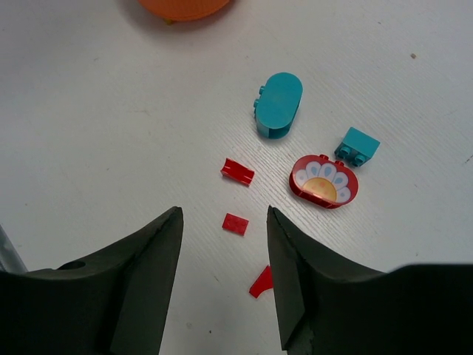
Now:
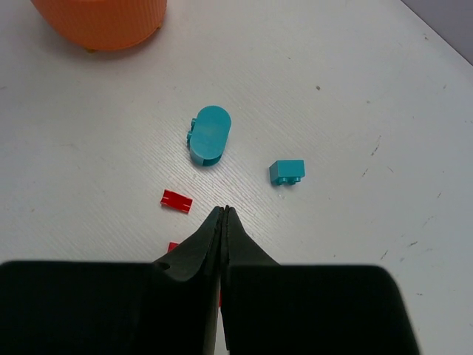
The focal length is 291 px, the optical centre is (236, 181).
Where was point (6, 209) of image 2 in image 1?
[87, 166]
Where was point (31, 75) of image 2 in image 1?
[118, 47]
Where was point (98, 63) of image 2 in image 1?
[176, 35]
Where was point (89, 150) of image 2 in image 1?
[160, 117]
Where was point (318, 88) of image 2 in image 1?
[413, 56]
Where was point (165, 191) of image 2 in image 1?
[227, 160]
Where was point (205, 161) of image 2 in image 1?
[270, 132]
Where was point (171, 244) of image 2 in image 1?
[228, 215]
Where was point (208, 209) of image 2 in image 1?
[269, 184]
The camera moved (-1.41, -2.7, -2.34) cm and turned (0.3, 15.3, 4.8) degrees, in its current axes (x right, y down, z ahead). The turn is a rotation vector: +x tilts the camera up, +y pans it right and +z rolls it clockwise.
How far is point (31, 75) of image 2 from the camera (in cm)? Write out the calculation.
Match in image 1: (118, 47)
Lens distortion: small
With the camera's turn undone = (118, 47) rotated by (-0.3, -15.3, -4.8) degrees = (1, 42)
Parallax in y = 42 - 75 = -33 px
Pixels from centre = 42 - 181 = -139 px
Depth = (focal length * move down - pixels from centre * move ahead) / parallax = (291 * (-2.7) - (-139) * (-2.34)) / (-33) = (-785.7 - 325.26) / (-33) = -1110.96 / (-33) = 33.7 cm
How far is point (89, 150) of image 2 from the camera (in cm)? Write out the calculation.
Match in image 1: (160, 117)
Lens distortion: small
With the camera's turn undone = (160, 117) rotated by (-0.3, -15.3, -4.8) degrees = (63, 122)
Parallax in y = 122 - 150 = -28 px
Pixels from centre = 122 - 181 = -59 px
Depth = (focal length * move down - pixels from centre * move ahead) / parallax = (291 * (-2.7) - (-59) * (-2.34)) / (-28) = (-785.7 - 138.06) / (-28) = -923.76 / (-28) = 33.0 cm
